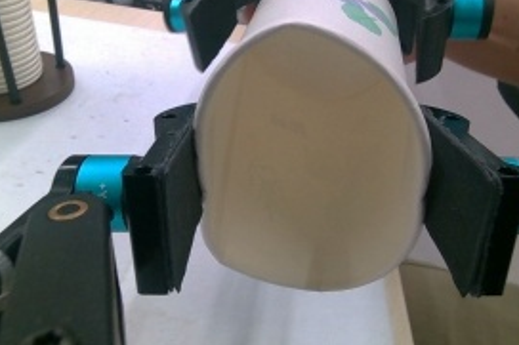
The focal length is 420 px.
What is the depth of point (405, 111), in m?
0.09
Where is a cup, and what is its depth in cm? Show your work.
Position in the image: (315, 151)
Edges: (197, 139), (422, 121)
Span in the image = √((422 − 197)² + (139 − 121)²) = 226 px
Physical span ≈ 5.0 cm
Depth = focal length × physical span / span in the image = 420 × 5.0 / 226 = 9.3 cm
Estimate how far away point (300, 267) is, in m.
0.10
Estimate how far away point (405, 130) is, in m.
0.09
